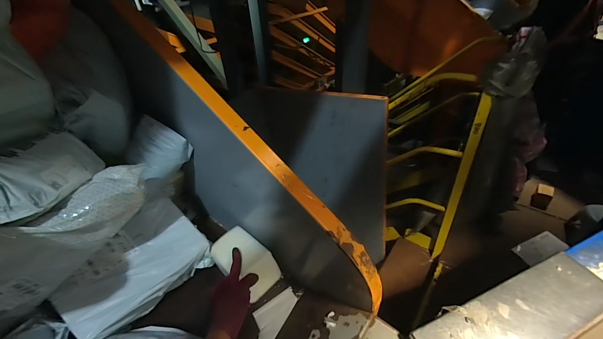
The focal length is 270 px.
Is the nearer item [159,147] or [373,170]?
[159,147]

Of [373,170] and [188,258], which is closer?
[188,258]

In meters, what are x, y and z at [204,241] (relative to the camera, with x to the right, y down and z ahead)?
(-0.237, 0.176, 0.663)

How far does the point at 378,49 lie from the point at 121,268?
1981 millimetres

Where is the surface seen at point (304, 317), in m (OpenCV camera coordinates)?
(0.006, 0.315, 0.577)

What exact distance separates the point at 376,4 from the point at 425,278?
168.7 centimetres

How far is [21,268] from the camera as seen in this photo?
44.1cm

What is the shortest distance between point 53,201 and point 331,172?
1.19 m

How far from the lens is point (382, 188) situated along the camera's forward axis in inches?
52.19

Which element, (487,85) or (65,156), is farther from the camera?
(487,85)

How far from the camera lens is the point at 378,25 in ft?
6.11

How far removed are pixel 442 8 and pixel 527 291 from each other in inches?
64.93

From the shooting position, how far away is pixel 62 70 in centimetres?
50.9

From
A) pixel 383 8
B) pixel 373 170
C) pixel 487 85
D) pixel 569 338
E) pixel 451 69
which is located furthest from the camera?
pixel 383 8

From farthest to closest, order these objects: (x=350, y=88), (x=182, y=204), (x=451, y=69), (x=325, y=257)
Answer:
(x=451, y=69)
(x=350, y=88)
(x=182, y=204)
(x=325, y=257)

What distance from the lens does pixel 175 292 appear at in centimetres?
66.2

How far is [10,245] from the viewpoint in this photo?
40.1 centimetres

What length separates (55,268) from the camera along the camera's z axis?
19.56 inches

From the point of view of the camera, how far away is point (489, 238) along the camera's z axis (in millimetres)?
1614

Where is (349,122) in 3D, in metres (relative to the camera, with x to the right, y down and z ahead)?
(0.218, -0.217, 1.235)

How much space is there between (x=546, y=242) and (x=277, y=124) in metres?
1.66

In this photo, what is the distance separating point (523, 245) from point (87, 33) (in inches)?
84.11

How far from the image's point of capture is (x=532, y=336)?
1.461 feet
